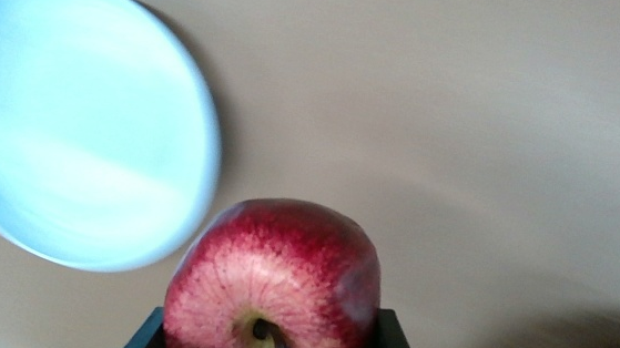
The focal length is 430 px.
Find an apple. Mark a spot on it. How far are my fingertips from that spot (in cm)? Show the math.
Where the fingertips would meet: at (273, 341), depth: about 16.4 cm
Apple: at (273, 293), depth: about 12.6 cm
Forward = object depth - fingertip depth = 12.6 - 16.4 = -3.8 cm
Right of the fingertips: about 0.2 cm
Down from the fingertips: about -2.9 cm
Straight-line distance = sqrt(forward^2 + right^2 + down^2) = sqrt((-3.8)^2 + 0.2^2 + (-2.9)^2) = 4.8 cm
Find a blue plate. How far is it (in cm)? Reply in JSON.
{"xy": [81, 141], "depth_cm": 30.3}
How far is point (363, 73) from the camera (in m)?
0.275
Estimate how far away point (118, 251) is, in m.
0.315
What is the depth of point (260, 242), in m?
0.129
